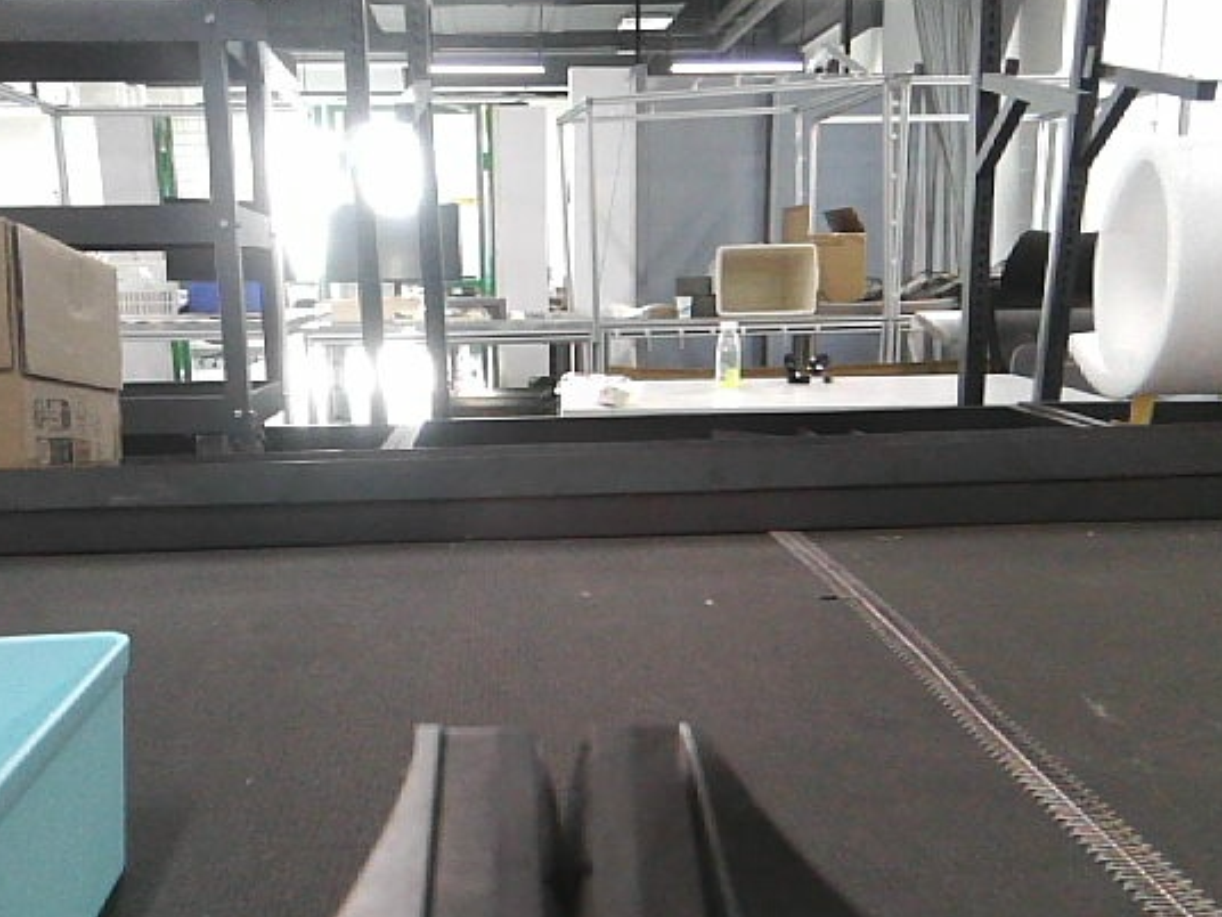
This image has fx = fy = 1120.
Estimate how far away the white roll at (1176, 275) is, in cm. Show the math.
Real size ≈ 26.3 cm
Edge pixels: (1176, 138), (1176, 393)
Size in the image = 393 - 138 = 255 px
Distance from the camera = focal length · real size / size in the image = 1120 · 26.3 / 255 = 115.5 cm
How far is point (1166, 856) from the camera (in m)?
0.469
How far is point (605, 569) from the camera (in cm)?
89.3
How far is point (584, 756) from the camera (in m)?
0.104
